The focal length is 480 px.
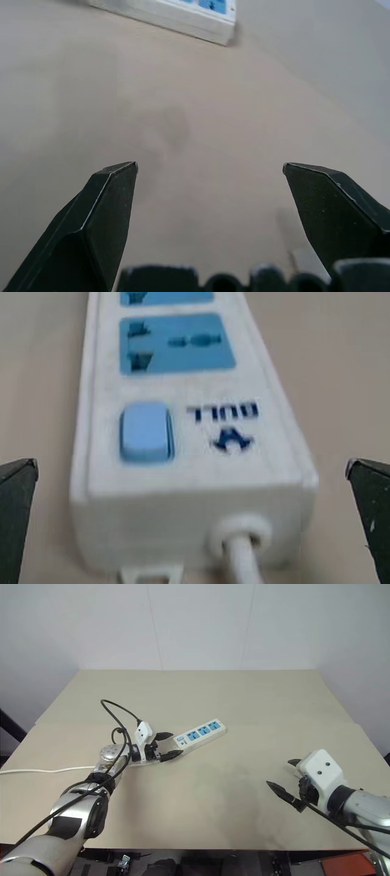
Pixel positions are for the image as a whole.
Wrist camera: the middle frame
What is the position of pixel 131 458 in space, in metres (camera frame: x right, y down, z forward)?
(-0.015, 0.005, 0.109)

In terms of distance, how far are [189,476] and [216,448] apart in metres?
0.01

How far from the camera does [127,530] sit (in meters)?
0.11

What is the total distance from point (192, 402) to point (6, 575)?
64 millimetres

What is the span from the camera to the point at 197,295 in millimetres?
170

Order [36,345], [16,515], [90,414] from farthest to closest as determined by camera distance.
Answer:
[36,345]
[90,414]
[16,515]

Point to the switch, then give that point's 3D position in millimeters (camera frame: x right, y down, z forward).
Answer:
(146, 435), at (-11, -1, 111)

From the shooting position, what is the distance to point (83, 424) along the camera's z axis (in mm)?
120

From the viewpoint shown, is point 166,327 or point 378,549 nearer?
point 378,549

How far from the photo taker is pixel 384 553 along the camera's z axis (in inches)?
3.71

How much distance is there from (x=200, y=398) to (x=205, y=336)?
0.03m

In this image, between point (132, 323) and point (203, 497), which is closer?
point (203, 497)

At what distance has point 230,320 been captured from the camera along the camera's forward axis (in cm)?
15.8

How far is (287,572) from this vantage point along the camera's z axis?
12.8 centimetres

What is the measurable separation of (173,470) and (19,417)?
0.09m

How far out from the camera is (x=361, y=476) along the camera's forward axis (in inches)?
4.00

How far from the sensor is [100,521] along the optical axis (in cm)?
10.7

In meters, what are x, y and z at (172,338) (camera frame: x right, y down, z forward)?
(-0.007, -0.031, 0.149)
